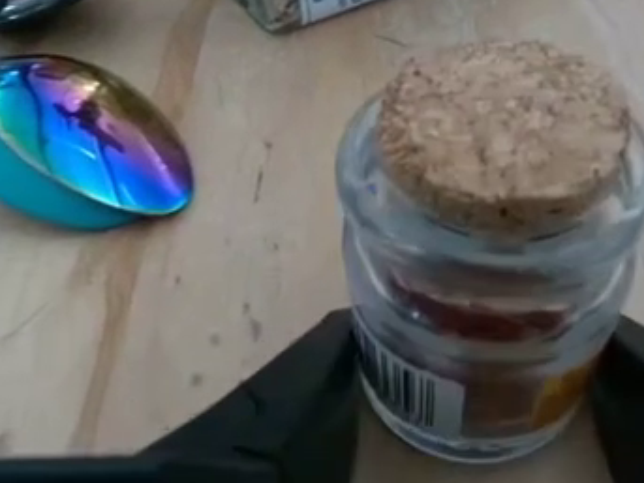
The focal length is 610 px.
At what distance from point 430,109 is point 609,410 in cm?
5.4

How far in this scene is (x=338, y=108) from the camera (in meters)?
0.159

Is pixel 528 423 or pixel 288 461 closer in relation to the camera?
pixel 288 461

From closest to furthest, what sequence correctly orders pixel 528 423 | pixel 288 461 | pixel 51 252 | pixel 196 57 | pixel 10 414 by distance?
pixel 288 461
pixel 528 423
pixel 10 414
pixel 51 252
pixel 196 57

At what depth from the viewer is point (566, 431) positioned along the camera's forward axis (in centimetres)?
10.0

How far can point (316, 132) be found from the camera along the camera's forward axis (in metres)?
0.153

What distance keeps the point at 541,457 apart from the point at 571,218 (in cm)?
5.1

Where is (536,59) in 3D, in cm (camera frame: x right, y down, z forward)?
(2.9, -2.5, 7.9)

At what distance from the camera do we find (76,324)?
0.123 metres

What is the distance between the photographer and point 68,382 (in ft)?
0.378

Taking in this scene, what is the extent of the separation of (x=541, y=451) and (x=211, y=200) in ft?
0.286

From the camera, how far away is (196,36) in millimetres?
184

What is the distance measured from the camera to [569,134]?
68 millimetres

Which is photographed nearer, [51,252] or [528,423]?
[528,423]

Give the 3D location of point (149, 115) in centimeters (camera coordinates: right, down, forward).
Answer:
(-4.0, -3.0, 14.9)

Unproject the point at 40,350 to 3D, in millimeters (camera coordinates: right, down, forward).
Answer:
(-51, 20, 120)

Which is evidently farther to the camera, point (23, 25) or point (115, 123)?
point (23, 25)

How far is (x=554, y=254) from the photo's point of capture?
66 millimetres

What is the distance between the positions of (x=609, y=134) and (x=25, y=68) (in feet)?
0.421

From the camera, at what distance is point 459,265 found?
0.222ft

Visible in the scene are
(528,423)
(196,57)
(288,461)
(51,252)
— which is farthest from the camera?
(196,57)
